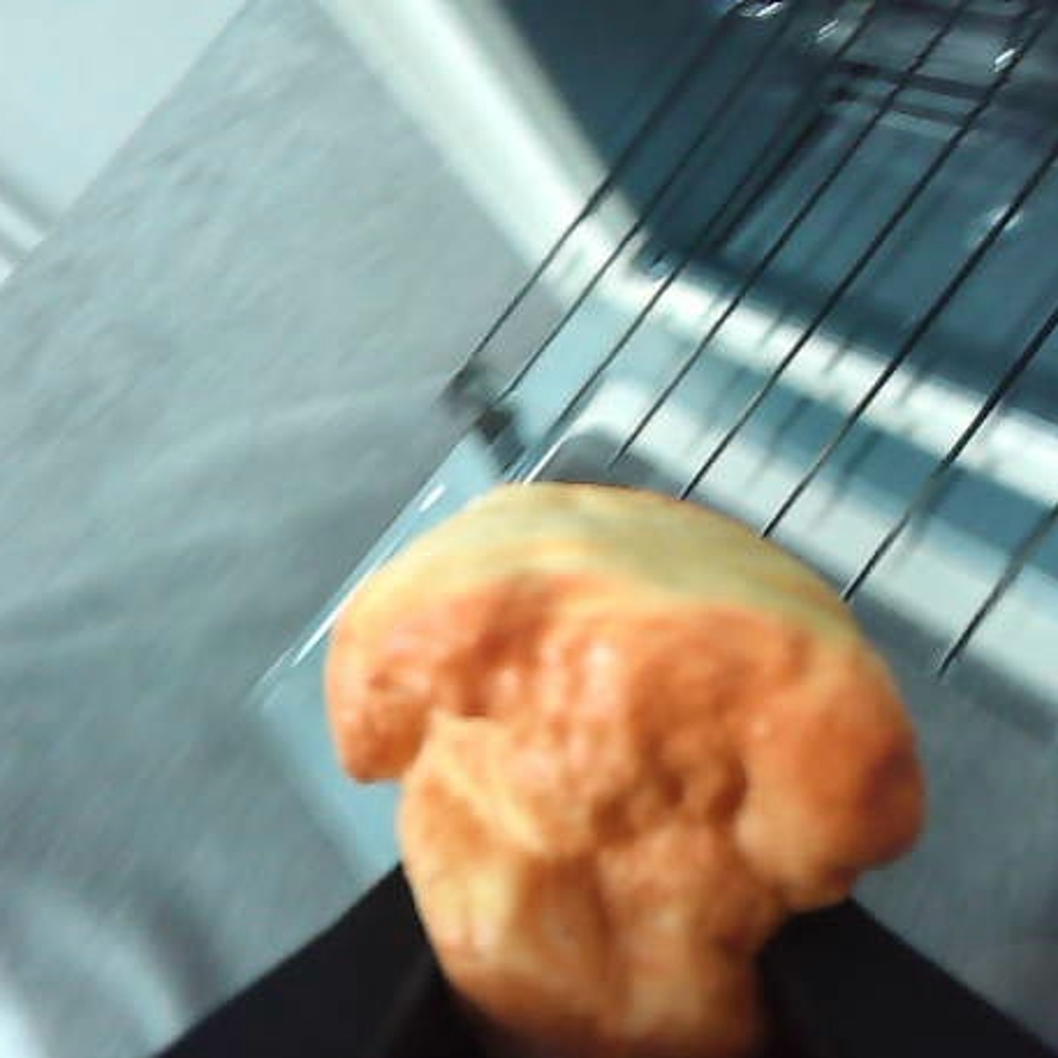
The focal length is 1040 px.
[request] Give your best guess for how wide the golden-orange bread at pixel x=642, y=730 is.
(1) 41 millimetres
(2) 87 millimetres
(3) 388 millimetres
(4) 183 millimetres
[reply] 1
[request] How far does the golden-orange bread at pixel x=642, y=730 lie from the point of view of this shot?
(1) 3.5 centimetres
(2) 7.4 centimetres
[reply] 2
